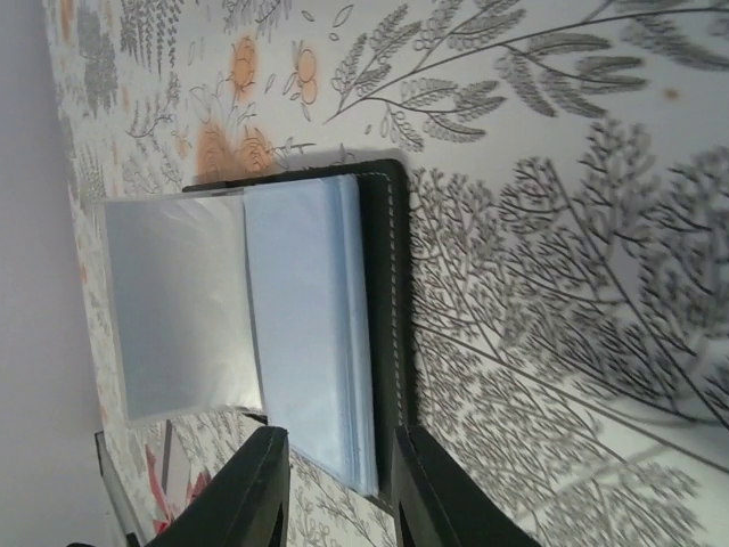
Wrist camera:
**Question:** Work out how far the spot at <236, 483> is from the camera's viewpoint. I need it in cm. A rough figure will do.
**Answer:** 7 centimetres

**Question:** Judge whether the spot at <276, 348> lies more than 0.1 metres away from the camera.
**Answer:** yep

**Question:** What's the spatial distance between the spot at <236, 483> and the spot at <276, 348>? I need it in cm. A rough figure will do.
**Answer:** 11 centimetres

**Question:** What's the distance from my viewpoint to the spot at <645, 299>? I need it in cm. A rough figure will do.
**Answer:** 9 centimetres

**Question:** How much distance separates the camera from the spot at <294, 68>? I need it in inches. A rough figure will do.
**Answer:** 6 inches

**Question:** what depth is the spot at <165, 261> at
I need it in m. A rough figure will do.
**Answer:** 0.19 metres

